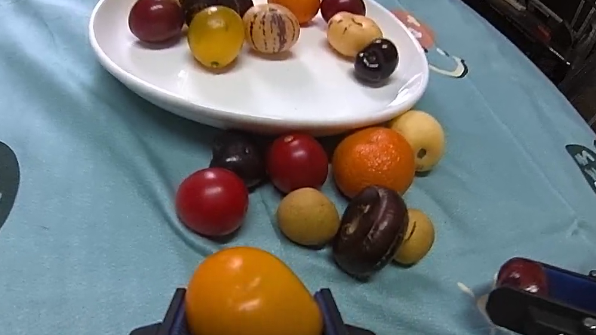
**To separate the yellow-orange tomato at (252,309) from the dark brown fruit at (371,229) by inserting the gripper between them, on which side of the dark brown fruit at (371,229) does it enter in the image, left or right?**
Left

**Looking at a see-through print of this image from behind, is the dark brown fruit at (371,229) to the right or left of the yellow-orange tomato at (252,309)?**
Left

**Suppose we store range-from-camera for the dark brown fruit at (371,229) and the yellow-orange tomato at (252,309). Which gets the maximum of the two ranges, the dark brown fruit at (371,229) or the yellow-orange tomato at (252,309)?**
The dark brown fruit

